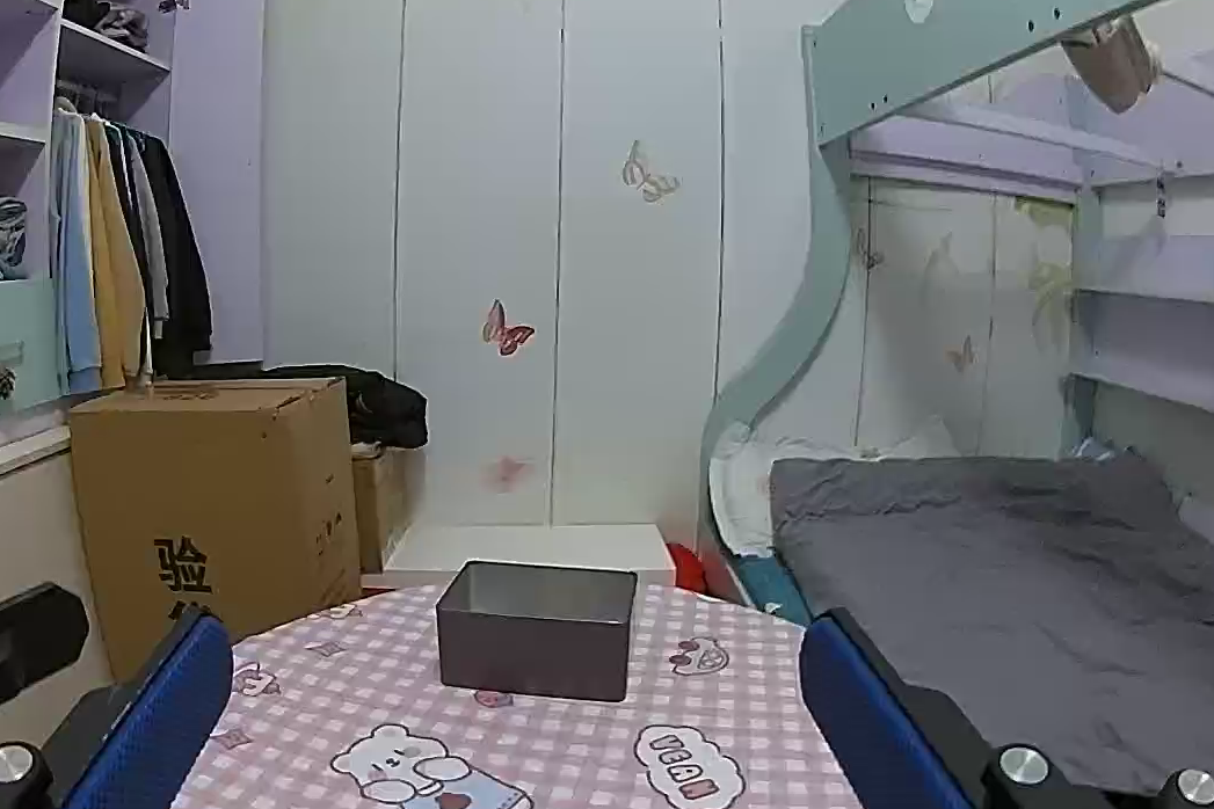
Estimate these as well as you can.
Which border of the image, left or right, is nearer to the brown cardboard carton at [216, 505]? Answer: Left.
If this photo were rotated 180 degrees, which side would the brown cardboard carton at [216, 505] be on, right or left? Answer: Right.
